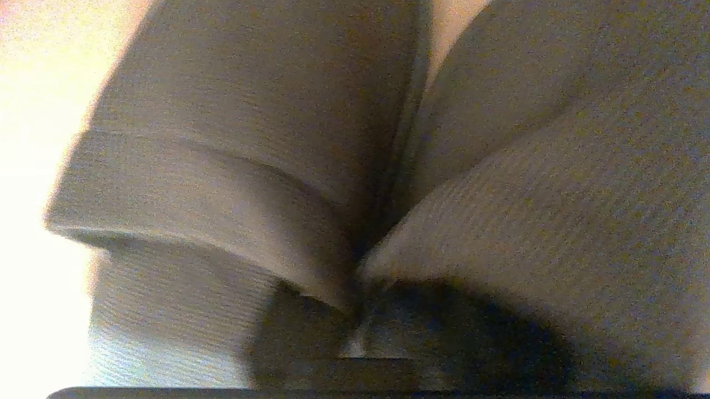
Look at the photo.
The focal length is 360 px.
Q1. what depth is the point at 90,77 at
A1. 16.6 centimeters.

